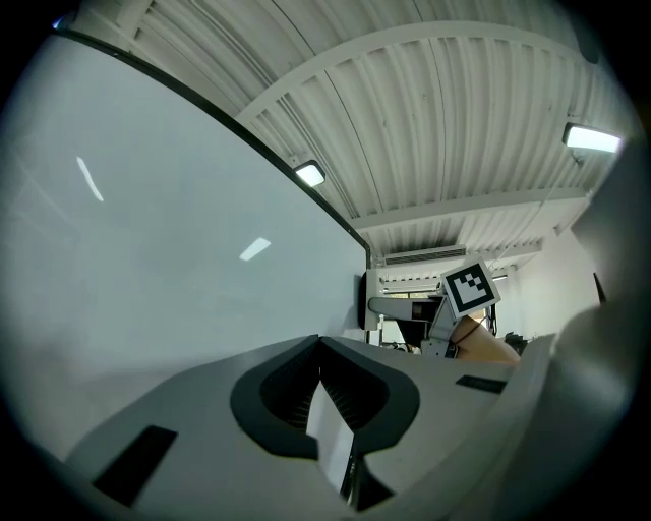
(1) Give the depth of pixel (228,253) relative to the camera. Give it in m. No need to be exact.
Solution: 0.15 m
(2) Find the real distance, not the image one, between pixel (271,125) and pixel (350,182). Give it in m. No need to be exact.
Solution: 0.99 m
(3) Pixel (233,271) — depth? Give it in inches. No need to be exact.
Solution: 6 in
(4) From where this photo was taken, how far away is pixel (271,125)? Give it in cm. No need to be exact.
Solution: 108 cm
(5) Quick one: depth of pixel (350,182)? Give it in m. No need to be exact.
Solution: 1.62 m
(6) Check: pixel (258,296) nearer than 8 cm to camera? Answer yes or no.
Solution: no
